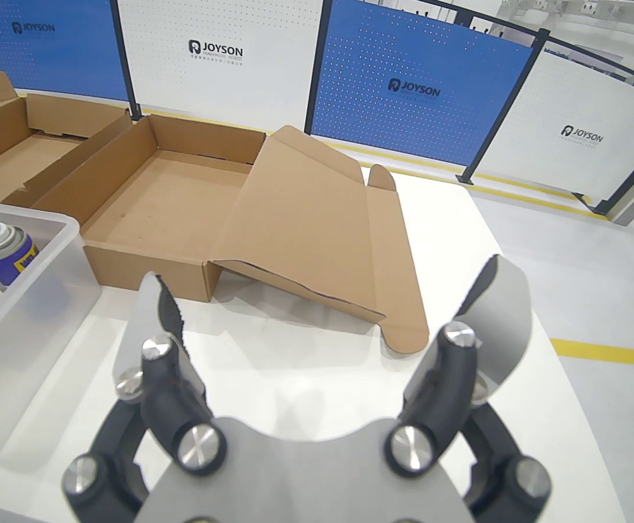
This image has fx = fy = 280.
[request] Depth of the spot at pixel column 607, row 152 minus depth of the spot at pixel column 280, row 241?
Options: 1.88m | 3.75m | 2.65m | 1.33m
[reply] 1.88m
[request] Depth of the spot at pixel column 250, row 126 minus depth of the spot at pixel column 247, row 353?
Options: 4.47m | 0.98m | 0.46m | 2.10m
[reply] 2.10m
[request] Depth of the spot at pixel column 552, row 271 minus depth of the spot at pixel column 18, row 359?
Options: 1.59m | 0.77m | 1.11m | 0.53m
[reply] 1.59m
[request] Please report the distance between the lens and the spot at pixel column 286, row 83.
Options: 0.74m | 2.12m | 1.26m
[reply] 2.12m
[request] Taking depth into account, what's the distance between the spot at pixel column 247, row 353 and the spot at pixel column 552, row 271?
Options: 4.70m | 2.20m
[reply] 2.20m
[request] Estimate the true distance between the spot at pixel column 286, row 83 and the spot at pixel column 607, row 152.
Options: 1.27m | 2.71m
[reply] 2.71m
